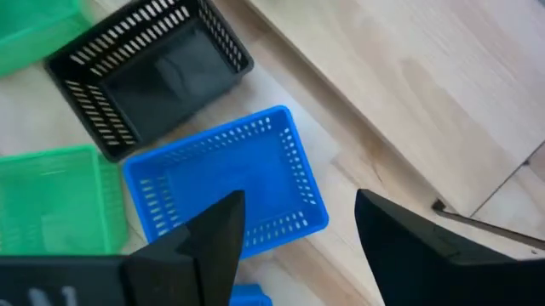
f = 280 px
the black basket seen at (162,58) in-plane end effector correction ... 13.3 centimetres left, 4.9 centimetres up
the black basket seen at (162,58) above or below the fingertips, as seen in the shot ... above
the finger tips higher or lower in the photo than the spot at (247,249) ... higher
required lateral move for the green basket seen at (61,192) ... left
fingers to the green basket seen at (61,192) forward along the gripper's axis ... 16.5 centimetres
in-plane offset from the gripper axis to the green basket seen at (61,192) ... 24.2 centimetres left, 8.7 centimetres down
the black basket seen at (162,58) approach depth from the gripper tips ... 21.9 centimetres
